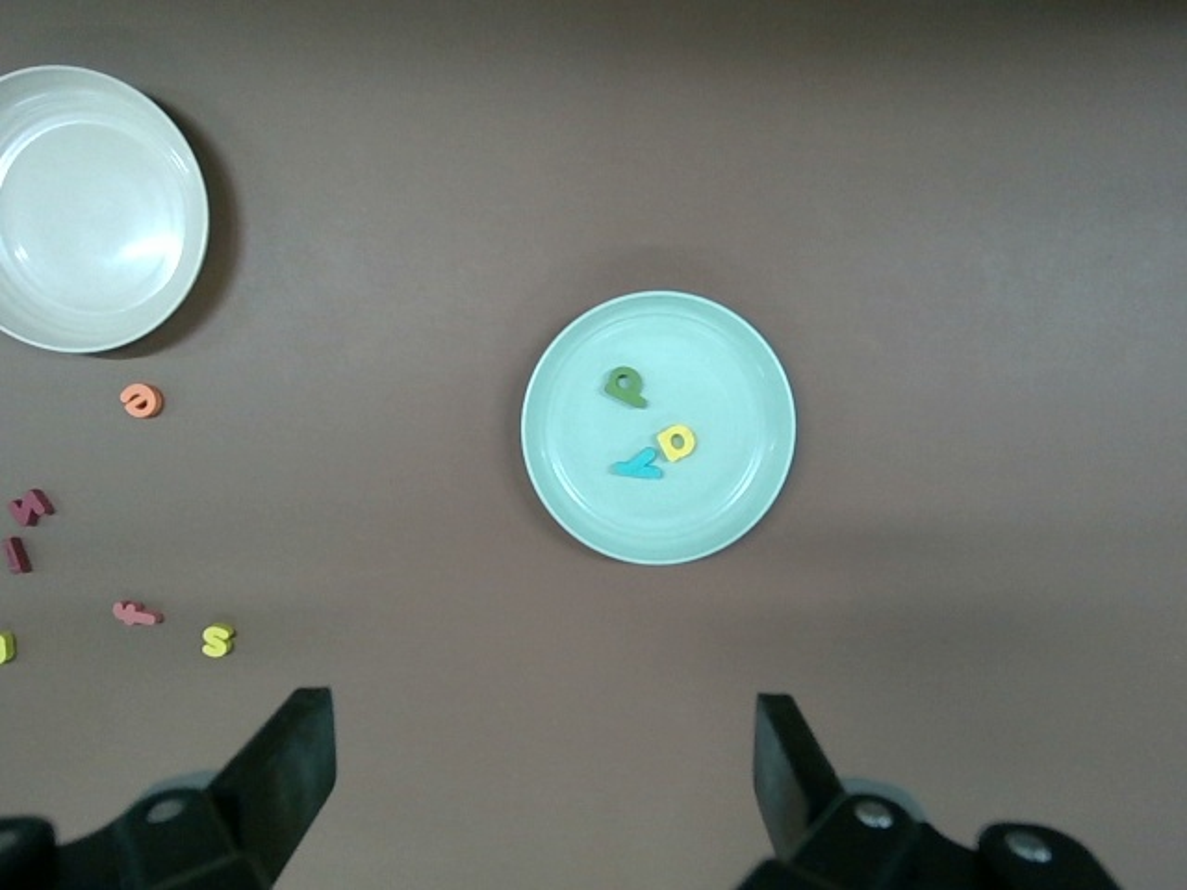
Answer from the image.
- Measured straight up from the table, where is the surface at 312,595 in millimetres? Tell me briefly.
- Measured up from the table, the surface at 312,595 is at 0 mm.
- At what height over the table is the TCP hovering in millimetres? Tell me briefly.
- To bring its tips level with the table, the hand must descend 387 mm.
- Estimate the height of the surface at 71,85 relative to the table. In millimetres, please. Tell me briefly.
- Relative to the table, the height of the surface at 71,85 is 16 mm.
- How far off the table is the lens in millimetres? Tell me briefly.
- The lens's height over the table is 544 mm.
